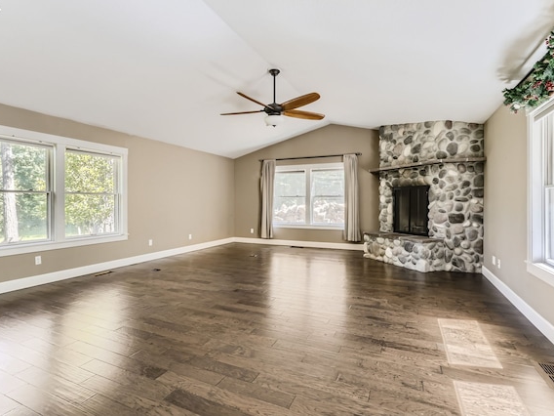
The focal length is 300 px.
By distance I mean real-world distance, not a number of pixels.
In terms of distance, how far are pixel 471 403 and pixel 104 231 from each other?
18.6 ft

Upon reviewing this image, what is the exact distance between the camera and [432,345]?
257 centimetres

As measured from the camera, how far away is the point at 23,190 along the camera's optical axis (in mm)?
4128

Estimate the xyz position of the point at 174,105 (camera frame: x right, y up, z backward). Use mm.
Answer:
(-1730, 1708, -4925)

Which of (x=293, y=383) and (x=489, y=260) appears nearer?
(x=293, y=383)

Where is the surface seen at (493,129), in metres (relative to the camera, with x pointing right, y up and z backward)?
(3.36, 1.22, -4.73)

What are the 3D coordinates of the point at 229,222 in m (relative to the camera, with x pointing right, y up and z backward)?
(-1.43, -0.42, -8.86)

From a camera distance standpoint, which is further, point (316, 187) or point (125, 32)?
point (316, 187)

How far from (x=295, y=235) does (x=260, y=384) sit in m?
6.38

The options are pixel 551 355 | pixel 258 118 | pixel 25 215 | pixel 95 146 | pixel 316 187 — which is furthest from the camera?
pixel 316 187

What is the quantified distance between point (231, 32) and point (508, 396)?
13.3ft

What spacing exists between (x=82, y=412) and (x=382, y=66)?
4.26m

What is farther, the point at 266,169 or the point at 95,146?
the point at 266,169

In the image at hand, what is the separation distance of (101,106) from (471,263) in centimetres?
664

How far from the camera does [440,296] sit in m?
3.94

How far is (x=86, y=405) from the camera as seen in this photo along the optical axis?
1.73 metres

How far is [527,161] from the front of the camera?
129 inches

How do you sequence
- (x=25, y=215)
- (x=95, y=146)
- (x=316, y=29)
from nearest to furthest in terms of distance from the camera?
(x=316, y=29)
(x=25, y=215)
(x=95, y=146)

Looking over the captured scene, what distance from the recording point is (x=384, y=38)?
2.98 meters

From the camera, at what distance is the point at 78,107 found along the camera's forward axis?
14.1 feet

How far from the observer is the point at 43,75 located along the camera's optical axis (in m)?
3.43

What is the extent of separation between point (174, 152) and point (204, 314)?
4.54 metres

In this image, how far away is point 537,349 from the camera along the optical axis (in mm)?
2525
